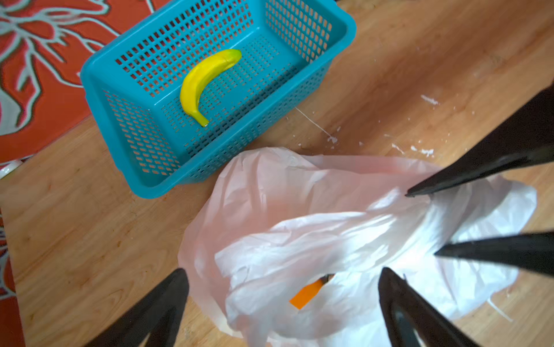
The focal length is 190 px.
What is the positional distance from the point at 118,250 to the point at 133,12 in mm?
401

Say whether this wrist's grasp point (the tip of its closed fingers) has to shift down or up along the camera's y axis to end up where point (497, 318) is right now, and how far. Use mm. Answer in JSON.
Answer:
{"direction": "down", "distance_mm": 123}

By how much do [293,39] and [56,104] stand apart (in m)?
0.483

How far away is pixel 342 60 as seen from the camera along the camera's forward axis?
37.4 cm

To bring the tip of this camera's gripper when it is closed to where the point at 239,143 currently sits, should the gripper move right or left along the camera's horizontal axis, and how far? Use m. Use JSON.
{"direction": "left", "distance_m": 0.064}

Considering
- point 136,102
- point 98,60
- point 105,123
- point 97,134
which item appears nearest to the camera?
point 105,123

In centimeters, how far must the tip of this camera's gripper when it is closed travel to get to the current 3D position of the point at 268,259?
2.5

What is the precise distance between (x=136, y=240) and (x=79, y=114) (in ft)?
1.013

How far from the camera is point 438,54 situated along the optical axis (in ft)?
1.159

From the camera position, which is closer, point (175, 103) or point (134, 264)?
point (134, 264)

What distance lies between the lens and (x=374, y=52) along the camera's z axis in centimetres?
37.1

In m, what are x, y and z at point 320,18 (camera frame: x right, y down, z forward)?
(0.059, -0.211, 0.296)

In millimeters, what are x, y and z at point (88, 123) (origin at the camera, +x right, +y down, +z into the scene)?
(-399, -84, 401)

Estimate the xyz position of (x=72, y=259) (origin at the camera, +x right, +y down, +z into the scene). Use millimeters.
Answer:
(-348, 144, 324)

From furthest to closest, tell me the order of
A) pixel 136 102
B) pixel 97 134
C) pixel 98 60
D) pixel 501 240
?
pixel 97 134, pixel 136 102, pixel 98 60, pixel 501 240

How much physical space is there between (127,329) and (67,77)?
1.691 feet

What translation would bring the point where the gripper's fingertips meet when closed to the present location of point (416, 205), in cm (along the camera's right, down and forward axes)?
(9.2, -2.7, 3.7)

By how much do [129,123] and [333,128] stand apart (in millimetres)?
325

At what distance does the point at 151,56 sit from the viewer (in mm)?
338

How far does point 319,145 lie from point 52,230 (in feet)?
1.606

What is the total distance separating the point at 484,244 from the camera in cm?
10.2

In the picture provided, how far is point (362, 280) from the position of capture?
0.136 metres

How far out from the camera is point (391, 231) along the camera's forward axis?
127 mm

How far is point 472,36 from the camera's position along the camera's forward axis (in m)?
0.356

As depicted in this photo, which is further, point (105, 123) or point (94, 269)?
point (94, 269)

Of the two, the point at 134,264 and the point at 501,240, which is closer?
the point at 501,240

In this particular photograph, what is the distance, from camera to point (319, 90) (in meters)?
0.361
